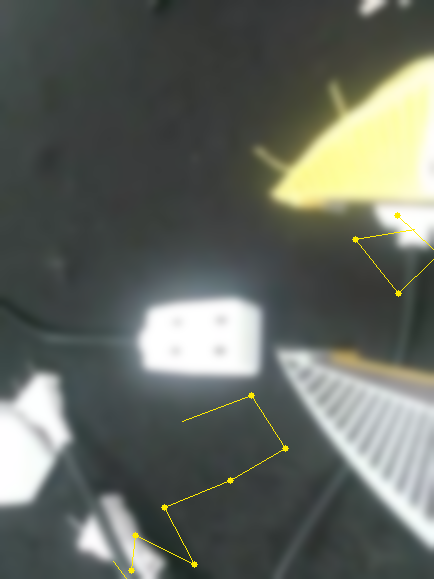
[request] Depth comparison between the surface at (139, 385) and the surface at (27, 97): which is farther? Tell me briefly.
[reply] The surface at (27, 97).
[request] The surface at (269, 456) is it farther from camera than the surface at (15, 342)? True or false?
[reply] false
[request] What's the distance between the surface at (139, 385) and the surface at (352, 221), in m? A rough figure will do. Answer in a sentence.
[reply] It comes to 0.12 meters.
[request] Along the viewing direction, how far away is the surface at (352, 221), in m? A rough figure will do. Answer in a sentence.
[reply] The surface at (352, 221) sits about 0.20 meters away.
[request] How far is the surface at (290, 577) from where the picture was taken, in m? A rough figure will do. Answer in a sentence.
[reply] It's about 0.18 meters away.
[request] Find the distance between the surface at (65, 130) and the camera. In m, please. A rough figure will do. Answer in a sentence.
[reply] The depth is 0.32 meters.
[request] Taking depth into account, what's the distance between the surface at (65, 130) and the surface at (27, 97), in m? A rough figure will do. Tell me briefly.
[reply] Estimated: 0.06 meters.
